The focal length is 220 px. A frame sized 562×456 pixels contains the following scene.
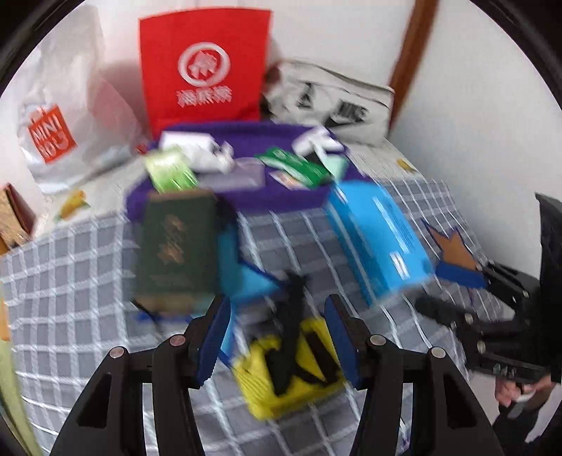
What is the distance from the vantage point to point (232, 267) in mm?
239

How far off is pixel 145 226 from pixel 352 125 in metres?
0.463

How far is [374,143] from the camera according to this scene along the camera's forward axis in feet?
1.579

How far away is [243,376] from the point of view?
16.1 cm

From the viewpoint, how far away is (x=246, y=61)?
0.278m

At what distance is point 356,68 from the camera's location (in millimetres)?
455

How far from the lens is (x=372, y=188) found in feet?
0.882

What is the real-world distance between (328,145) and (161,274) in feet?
1.114

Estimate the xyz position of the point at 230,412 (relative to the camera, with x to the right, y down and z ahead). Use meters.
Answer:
(-0.043, 0.157, 0.152)

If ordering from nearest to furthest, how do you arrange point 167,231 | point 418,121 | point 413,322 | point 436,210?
point 167,231, point 413,322, point 436,210, point 418,121

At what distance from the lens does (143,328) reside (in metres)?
0.179

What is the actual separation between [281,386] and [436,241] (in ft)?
1.187

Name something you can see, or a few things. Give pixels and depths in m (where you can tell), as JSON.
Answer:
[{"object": "purple towel", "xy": [246, 196], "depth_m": 0.258}, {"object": "white plastic bag", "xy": [59, 105]}, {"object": "dark green box", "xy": [175, 246], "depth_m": 0.174}, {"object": "blue box", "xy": [379, 235], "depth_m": 0.226}, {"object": "red paper bag", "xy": [207, 66], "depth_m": 0.263}, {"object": "green packet", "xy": [298, 168], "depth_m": 0.333}]

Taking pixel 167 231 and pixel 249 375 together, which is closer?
pixel 249 375

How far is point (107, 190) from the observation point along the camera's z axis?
0.896ft

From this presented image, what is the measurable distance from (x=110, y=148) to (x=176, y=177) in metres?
0.172

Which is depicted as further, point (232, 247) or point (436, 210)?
point (436, 210)

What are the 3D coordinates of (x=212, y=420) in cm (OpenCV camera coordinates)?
(-5.9, 16.3, 14.2)
